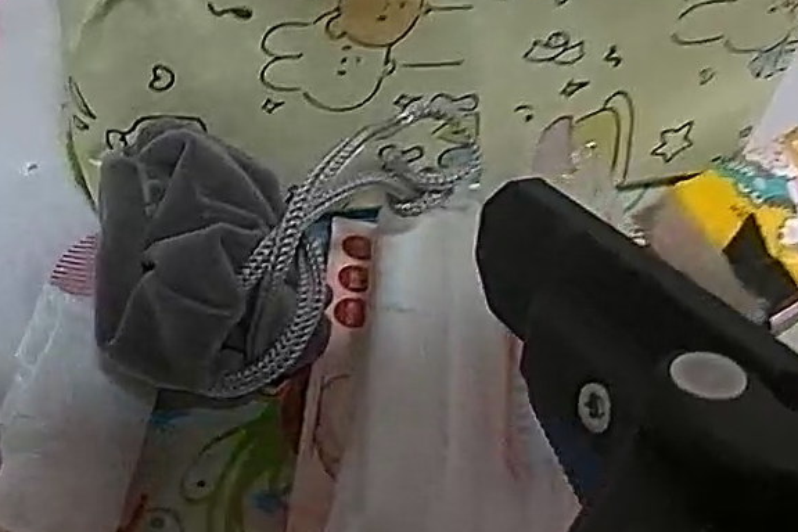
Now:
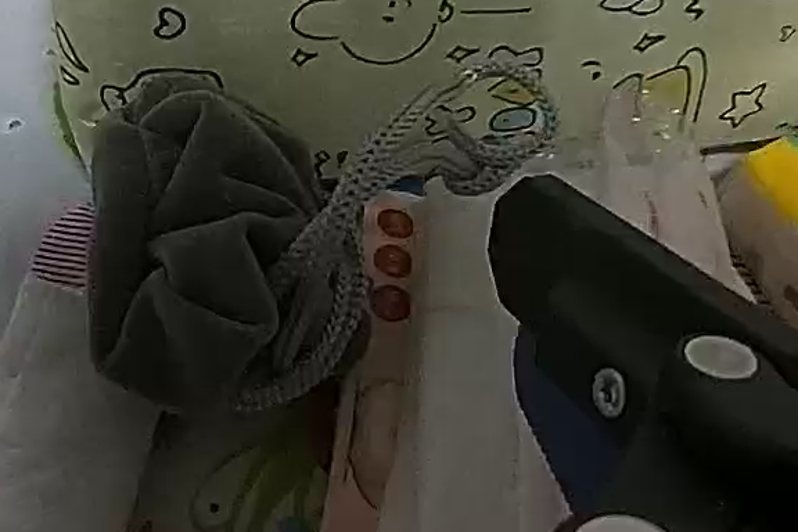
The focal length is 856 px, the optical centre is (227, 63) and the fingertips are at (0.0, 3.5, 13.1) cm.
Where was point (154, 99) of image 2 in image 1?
[148, 138]
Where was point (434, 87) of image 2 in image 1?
[385, 129]
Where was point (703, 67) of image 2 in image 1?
[629, 108]
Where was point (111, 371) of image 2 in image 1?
[112, 352]
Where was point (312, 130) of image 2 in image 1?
[282, 166]
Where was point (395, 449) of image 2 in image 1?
[351, 427]
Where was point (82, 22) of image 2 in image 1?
[90, 78]
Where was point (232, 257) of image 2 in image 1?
[209, 259]
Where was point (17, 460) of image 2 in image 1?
[35, 431]
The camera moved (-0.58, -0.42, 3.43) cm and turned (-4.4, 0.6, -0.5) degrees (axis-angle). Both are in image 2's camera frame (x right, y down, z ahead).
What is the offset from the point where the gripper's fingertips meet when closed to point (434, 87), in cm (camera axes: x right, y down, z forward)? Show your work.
In image 1: (385, 129)
Lens distortion: small
Corrected for the turn = (385, 129) rotated by (4.4, -0.6, 0.5) degrees = (375, 64)
Shift in x = 375 - 434 = -59 px
Pixels from centre = 375 - 227 = 148 px
Depth = (focal length × move right - pixels from centre × move ahead) / shift = (856 × (-0.58) - 148 × 3.43) / (-59) = (-496.48 - 507.64) / (-59) = -1004.12 / (-59) = 17.0 cm
Right of the camera = (x - centre x) × depth / focal length = (434 - 227) × 17.0 / 856 = 4.1 cm
Down from the camera = (y - centre y) × depth / focal length = (87 - 63) × 17.0 / 856 = 0.5 cm
From the fingertips = (right, down, depth) - fingertips = (4.1, 0.5, 17.0) - (0.0, 3.5, 13.1) = (4.1, -3.0, 3.9) cm
Between the fingers? no
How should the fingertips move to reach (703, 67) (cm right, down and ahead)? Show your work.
In image 1: (629, 108)
Lens distortion: too large to triangulate
Depth ≈ 17.7 cm
Right of the camera ≈ 11.1 cm
Down from the camera ≈ 0.1 cm
From the fingertips = (right, down, depth) - fingertips = (11.1, 0.1, 17.7) - (0.0, 3.5, 13.1) = (11.1, -3.4, 4.6) cm
Between the fingers? no
